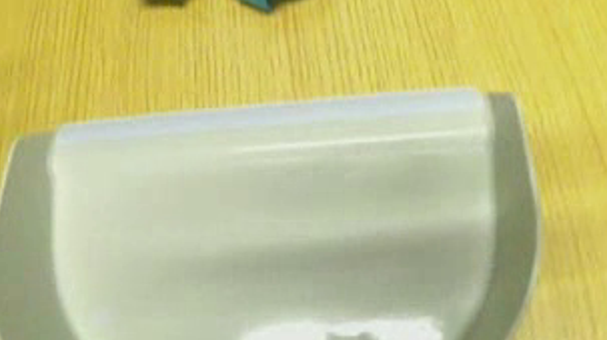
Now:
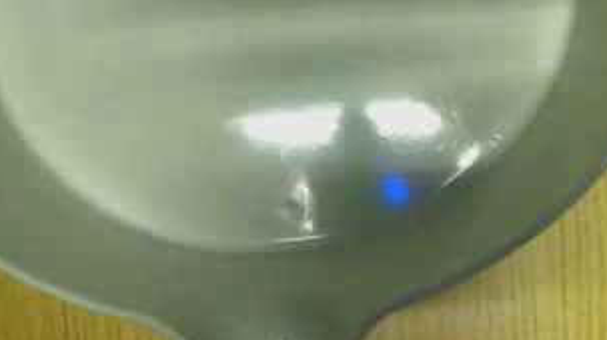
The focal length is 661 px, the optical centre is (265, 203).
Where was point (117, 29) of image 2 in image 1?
[167, 293]
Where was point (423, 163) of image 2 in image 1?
out of view
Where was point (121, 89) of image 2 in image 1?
[171, 339]
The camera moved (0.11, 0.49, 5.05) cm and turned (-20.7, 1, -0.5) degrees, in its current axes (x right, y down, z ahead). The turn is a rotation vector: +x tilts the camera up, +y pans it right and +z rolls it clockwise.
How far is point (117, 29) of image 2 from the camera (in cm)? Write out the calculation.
In image 1: (167, 293)
Lens distortion: too large to triangulate
Depth: about 14.7 cm
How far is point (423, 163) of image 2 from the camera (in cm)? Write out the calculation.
In image 1: out of view, so can't triangulate
Depth: about 13.5 cm
